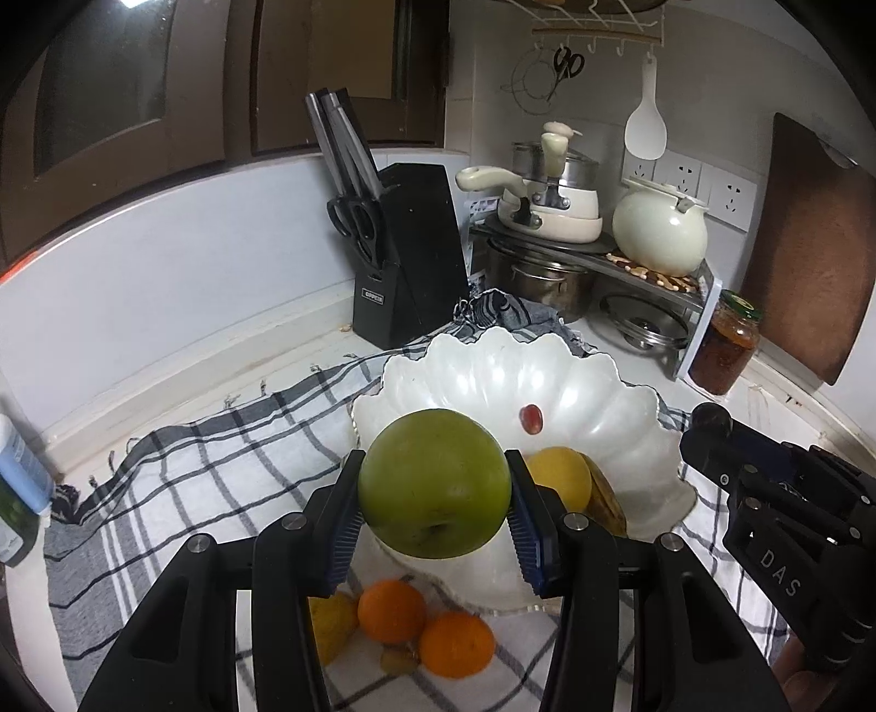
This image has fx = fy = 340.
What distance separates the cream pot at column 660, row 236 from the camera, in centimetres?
Its depth is about 36.0 cm.

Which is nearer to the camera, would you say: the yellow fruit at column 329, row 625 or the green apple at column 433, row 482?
The green apple is closer.

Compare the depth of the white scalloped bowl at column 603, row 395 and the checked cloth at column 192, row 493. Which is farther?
The white scalloped bowl is farther.

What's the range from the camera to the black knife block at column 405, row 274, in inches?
15.2 in.

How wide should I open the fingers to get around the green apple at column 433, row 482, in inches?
1.7 in wide.

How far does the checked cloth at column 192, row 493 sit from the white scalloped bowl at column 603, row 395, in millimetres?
Best guess: 423 mm.

